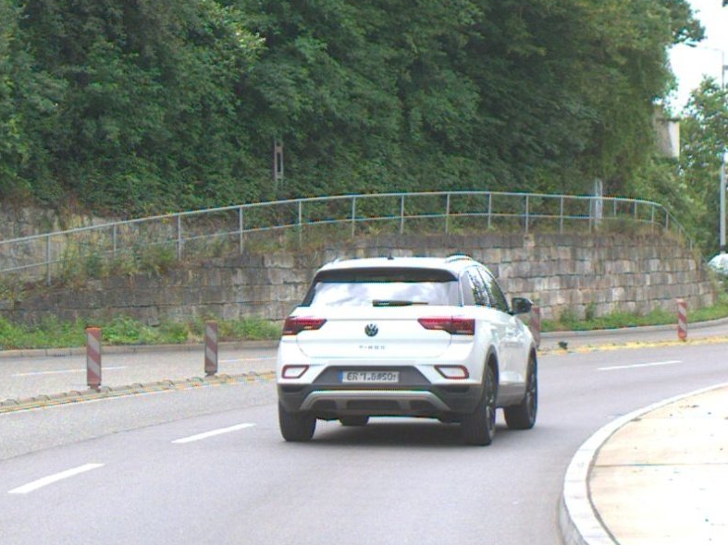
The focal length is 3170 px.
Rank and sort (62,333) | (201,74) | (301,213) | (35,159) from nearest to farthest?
(62,333), (35,159), (201,74), (301,213)

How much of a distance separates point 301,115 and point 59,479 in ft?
120

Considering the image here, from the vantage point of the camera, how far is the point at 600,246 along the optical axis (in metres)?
67.4

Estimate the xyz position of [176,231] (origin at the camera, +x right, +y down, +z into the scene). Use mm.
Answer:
(-3266, -717, 55250)

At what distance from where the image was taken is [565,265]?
215 feet

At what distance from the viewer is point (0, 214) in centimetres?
5075

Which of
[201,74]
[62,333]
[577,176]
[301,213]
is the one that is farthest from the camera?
[577,176]

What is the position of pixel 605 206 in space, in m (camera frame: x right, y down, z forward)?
(5.55, -1.52, 73.49)

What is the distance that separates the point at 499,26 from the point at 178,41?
13134 mm

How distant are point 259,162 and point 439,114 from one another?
21.2ft

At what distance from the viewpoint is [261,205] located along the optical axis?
57698 millimetres

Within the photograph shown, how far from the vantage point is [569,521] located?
19293mm

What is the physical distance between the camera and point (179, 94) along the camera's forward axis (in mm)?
55055

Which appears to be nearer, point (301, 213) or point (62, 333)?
point (62, 333)

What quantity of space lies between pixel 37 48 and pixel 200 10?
415 cm

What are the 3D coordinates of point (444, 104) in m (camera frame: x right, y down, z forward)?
(1.60, -3.33, 63.62)

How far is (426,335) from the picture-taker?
25.3 meters

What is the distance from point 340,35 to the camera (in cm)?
5887

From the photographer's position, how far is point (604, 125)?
67.5m

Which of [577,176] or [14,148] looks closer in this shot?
[14,148]

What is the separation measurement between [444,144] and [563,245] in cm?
338

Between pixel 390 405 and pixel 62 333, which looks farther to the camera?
pixel 62 333

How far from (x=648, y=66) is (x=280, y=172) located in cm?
1719
